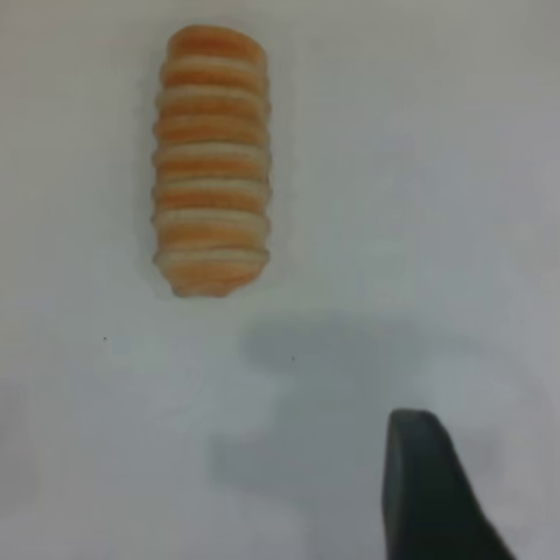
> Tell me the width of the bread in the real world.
6 cm
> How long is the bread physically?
15 cm
